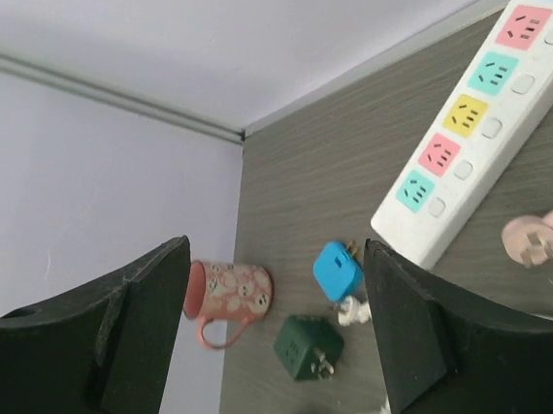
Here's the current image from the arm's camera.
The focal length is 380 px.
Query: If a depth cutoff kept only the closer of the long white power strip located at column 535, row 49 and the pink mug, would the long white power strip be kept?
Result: Yes.
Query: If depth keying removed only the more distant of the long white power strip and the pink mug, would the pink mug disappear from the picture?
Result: Yes.
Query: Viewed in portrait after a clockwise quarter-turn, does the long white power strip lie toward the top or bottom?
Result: Bottom.
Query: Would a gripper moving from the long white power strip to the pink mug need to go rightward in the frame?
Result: No.
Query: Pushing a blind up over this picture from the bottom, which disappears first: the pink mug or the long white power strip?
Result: The pink mug.
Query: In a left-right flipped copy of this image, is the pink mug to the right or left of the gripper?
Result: Right.
